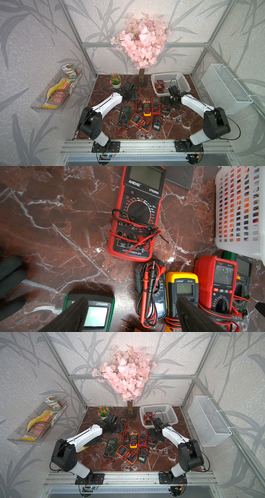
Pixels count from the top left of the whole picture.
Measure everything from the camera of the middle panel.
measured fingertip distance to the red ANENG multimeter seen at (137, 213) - 13.3 cm.
